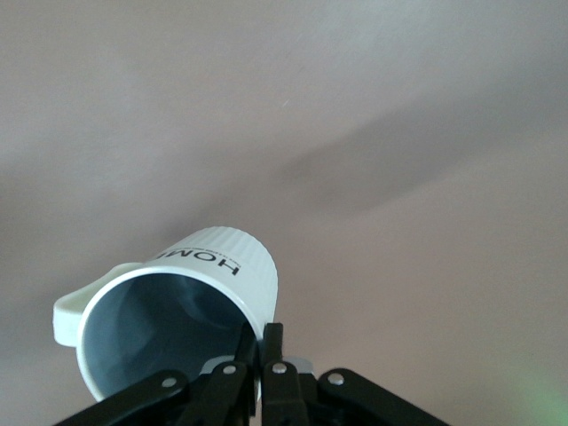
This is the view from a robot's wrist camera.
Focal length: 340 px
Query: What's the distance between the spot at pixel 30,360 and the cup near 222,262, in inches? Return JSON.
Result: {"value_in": 18.2}
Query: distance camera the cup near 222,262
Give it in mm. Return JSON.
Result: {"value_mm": 157}
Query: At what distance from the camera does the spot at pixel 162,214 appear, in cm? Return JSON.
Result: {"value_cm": 38.9}
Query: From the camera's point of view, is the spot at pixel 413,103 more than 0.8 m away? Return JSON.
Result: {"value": false}
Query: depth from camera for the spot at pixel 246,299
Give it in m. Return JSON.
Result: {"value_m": 0.144}
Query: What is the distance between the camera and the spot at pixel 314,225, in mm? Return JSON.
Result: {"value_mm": 391}
